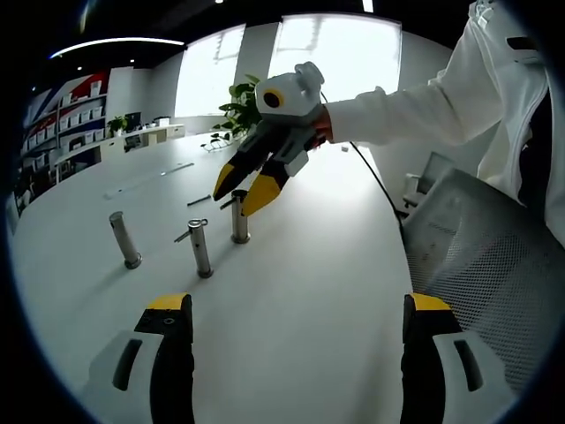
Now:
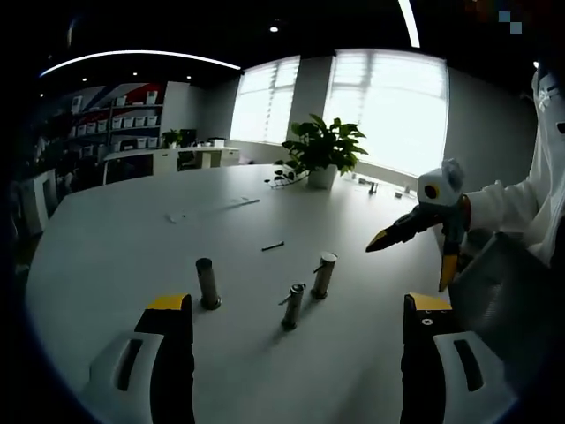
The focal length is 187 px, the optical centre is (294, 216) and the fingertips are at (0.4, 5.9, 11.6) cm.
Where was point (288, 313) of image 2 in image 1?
[196, 256]
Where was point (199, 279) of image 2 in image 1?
[115, 235]
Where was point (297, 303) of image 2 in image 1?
[200, 241]
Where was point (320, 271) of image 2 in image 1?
[233, 209]
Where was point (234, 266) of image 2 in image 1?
[159, 224]
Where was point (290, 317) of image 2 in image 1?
[200, 261]
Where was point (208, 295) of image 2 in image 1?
[128, 253]
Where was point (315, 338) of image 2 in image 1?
[232, 284]
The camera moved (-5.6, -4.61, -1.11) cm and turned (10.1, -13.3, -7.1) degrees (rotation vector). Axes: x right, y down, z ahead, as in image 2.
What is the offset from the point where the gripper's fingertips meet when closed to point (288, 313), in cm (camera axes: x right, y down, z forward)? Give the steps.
Match in image 1: (196, 256)
Lens distortion: too large to triangulate
Estimated depth ≈ 18.2 cm
Right of the camera ≈ -0.7 cm
Down from the camera ≈ 10.4 cm
Offset = (right, down, depth) - fingertips = (-0.7, 10.4, 18.2) - (0.4, 5.9, 11.6) = (-1.1, 4.5, 6.6) cm
Between the fingers? no
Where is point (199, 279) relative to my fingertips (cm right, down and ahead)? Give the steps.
Match in image 1: (115, 235)
Lens distortion: too large to triangulate
Estimated depth ≈ 17.8 cm
Right of the camera ≈ -10.4 cm
Down from the camera ≈ 6.9 cm
Offset = (right, down, depth) - fingertips = (-10.4, 6.9, 17.8) - (0.4, 5.9, 11.6) = (-10.8, 1.0, 6.2) cm
Between the fingers? no
